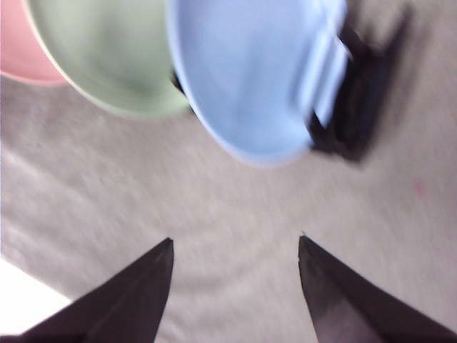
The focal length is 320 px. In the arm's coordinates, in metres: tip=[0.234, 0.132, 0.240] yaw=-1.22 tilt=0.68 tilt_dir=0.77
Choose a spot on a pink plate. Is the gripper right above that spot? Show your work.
Pink plate: at (26, 63)
Where the gripper would land: (300, 250)
Error right in the image ≈ -0.281 m
Error up in the image ≈ 0.196 m
Image right, in the arm's axes = (cos(yaw), sin(yaw)) = (cos(-1.22), sin(-1.22)) = (0.344, -0.939)
Image up, in the arm's axes = (-sin(yaw), cos(yaw)) = (0.939, 0.344)
Move = error right × image right + error up × image up = -0.281 × (0.344, -0.939) + 0.196 × (0.939, 0.344) = (0.087, 0.331) m
Target = tip + move = (0.234, 0.132) + (0.087, 0.331) = (0.321, 0.463) m
Length of the move = √(0.087² + 0.331²) = 0.342 m
Lined up (within 0.02 m)? 0.342 ≥ 0.02, so no
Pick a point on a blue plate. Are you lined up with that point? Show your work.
Blue plate: at (260, 63)
Where the gripper would land: (300, 250)
Error right in the image ≈ -0.021 m
Error up in the image ≈ 0.164 m
Image right, in the arm's axes = (cos(yaw), sin(yaw)) = (cos(-1.22), sin(-1.22)) = (0.344, -0.939)
Image up, in the arm's axes = (-sin(yaw), cos(yaw)) = (0.939, 0.344)
Move = error right × image right + error up × image up = -0.021 × (0.344, -0.939) + 0.164 × (0.939, 0.344) = (0.147, 0.076) m
Target = tip + move = (0.234, 0.132) + (0.147, 0.076) = (0.381, 0.208) m
Length of the move = √(0.147² + 0.076²) = 0.165 m
Lined up (within 0.02 m)? 0.165 ≥ 0.02, so no
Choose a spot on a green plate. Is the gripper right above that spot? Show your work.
Green plate: at (107, 46)
Where the gripper would land: (300, 250)
Error right in the image ≈ -0.163 m
Error up in the image ≈ 0.188 m
Image right, in the arm's axes = (cos(yaw), sin(yaw)) = (cos(-1.22), sin(-1.22)) = (0.344, -0.939)
Image up, in the arm's axes = (-sin(yaw), cos(yaw)) = (0.939, 0.344)
Move = error right × image right + error up × image up = -0.163 × (0.344, -0.939) + 0.188 × (0.939, 0.344) = (0.120, 0.218) m
Target = tip + move = (0.234, 0.132) + (0.120, 0.218) = (0.354, 0.350) m
Length of the move = √(0.120² + 0.218²) = 0.249 m
Lined up (within 0.02 m)? 0.249 ≥ 0.02, so no
